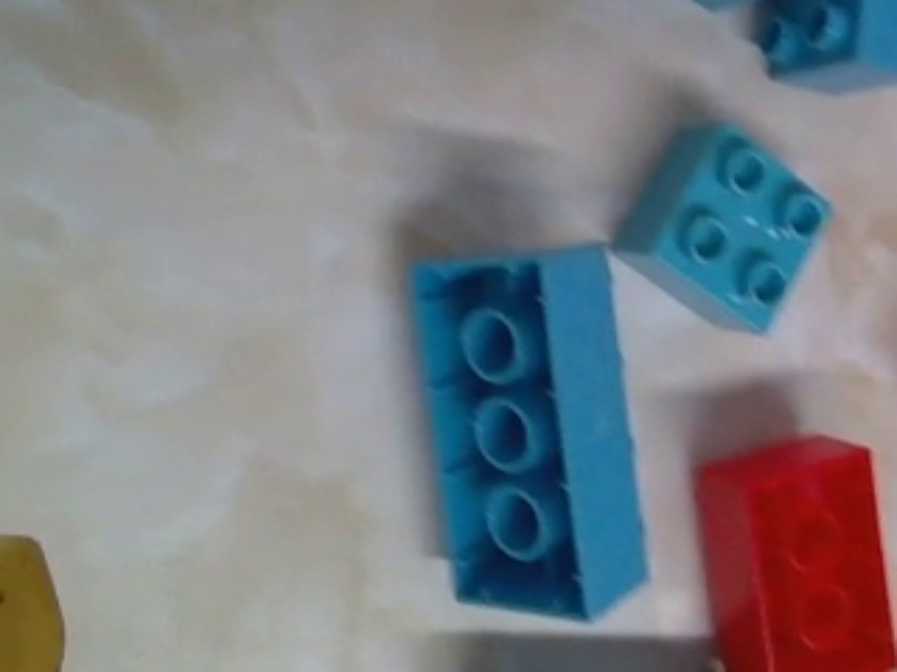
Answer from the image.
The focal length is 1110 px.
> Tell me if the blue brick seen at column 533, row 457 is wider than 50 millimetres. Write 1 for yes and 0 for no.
0
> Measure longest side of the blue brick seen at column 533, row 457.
roughly 63 millimetres
